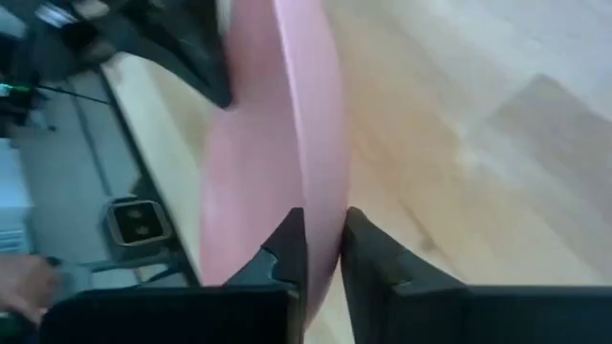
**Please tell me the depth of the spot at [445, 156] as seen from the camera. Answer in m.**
Depth: 0.161 meters.

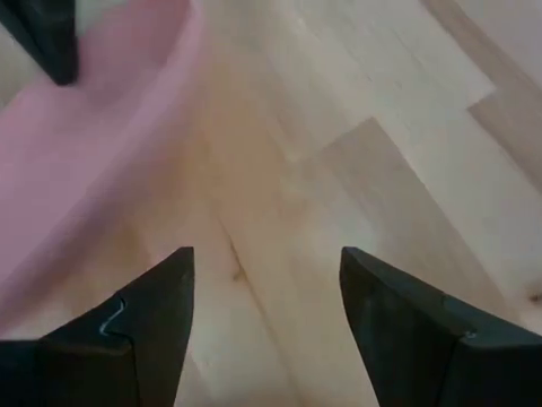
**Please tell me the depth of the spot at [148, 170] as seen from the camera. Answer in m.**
Depth: 0.201 meters.

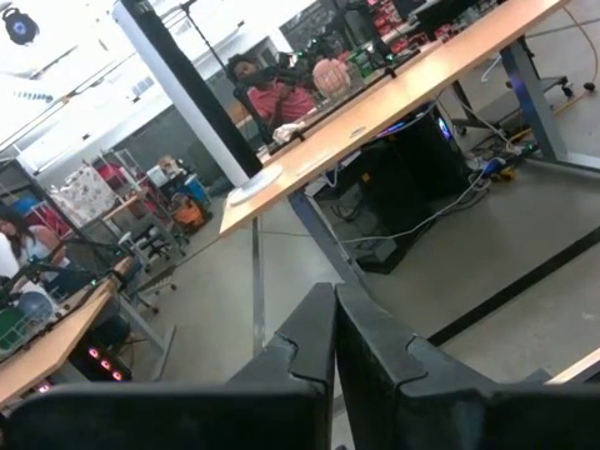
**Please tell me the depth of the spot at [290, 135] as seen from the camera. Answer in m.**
Depth: 2.214 meters.

